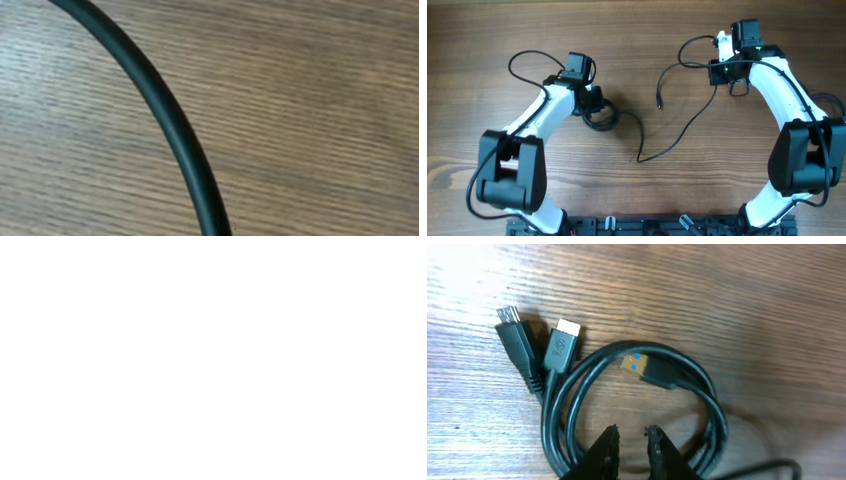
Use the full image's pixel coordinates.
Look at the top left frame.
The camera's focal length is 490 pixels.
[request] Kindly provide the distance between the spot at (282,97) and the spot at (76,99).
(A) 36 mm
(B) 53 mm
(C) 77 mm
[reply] C
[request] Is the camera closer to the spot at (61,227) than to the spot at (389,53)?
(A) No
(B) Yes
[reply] A
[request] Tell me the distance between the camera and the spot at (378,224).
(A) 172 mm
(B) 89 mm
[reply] A
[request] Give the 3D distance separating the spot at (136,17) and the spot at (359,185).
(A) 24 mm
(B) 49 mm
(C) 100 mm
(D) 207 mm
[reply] C
